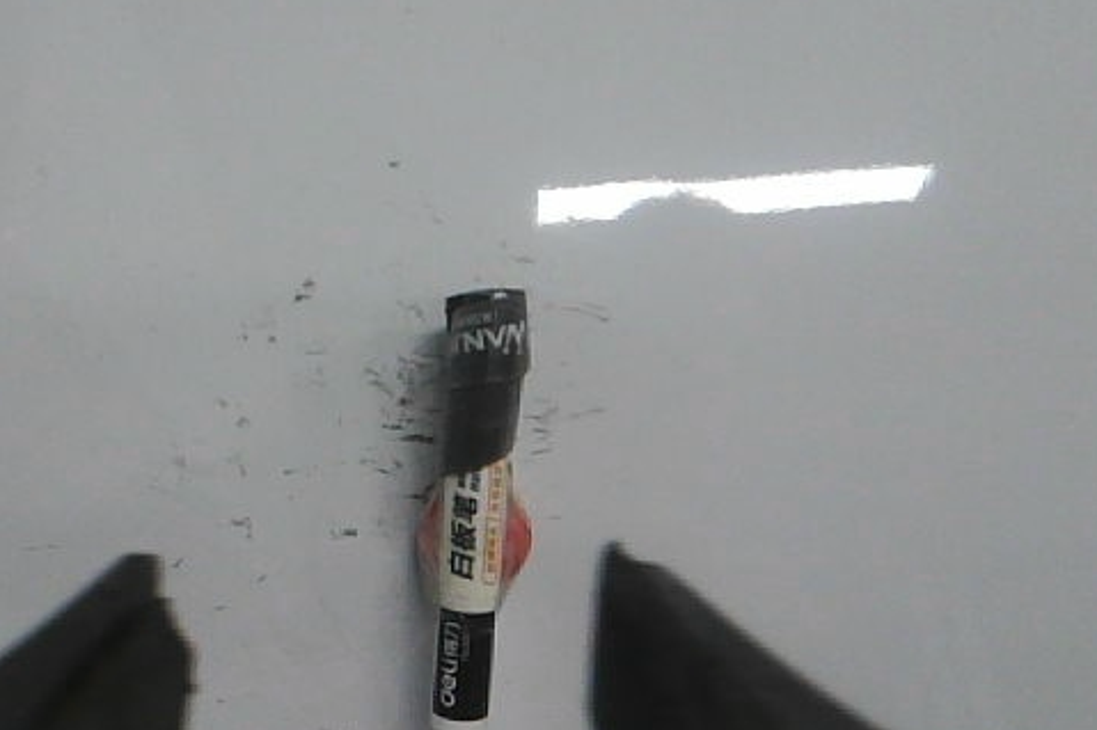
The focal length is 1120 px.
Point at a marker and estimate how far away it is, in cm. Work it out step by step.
Location: (479, 548)
Edges: (433, 558), (523, 558)
Span in the image = 523 - 433 = 90 px
Physical span ≈ 2.4 cm
Distance = focal length × physical span / span in the image = 1120 × 2.4 / 90 = 29.9 cm
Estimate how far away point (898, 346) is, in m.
0.296
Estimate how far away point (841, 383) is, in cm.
29.8
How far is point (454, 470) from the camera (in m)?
0.281
